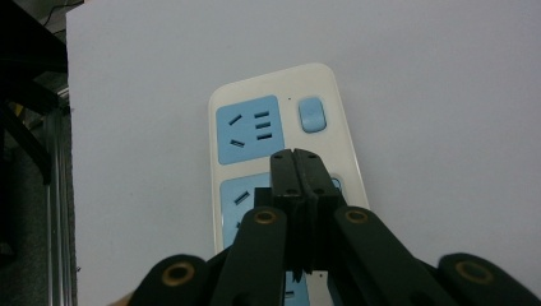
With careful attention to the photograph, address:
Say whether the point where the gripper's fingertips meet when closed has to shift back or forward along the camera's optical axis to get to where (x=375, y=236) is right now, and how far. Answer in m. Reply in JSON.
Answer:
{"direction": "back", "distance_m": 0.050}

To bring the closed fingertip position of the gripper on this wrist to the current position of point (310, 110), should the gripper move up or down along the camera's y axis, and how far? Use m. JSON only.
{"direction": "up", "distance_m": 0.028}

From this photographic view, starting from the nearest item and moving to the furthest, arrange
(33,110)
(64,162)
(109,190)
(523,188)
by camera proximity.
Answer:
(523,188), (109,190), (64,162), (33,110)

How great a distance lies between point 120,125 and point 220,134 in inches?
4.01

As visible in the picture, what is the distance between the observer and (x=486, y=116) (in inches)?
5.67

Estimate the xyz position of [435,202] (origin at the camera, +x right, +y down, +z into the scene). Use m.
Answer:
(0.081, 0.024, 0.136)

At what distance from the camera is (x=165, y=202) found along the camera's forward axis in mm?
170

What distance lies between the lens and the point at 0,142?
111.3 centimetres

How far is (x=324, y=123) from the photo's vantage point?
13.1cm

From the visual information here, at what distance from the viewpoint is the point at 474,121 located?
144 millimetres

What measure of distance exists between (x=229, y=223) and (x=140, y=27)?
200 millimetres

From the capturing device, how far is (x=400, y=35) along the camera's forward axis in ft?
0.568

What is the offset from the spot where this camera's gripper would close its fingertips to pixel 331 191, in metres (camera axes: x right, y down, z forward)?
(0.008, 0.003, -0.035)

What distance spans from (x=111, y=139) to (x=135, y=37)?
0.094 meters

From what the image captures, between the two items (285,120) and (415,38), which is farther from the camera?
(415,38)

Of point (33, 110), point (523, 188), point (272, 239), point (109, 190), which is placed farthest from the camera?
point (33, 110)

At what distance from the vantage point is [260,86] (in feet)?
0.490

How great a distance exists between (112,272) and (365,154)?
0.161 m

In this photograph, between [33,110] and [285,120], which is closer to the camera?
[285,120]

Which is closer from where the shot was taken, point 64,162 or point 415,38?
point 415,38

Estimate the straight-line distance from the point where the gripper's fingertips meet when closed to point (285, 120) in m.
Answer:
0.034

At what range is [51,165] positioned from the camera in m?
1.086

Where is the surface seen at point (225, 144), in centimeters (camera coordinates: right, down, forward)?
(-2.3, -0.4, 14.1)

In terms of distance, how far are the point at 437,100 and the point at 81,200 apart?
0.232 meters

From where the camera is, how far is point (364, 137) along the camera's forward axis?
15.5 centimetres

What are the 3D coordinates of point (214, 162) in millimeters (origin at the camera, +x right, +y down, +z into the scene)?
(-28, 5, 139)

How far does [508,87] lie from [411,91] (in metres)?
0.047
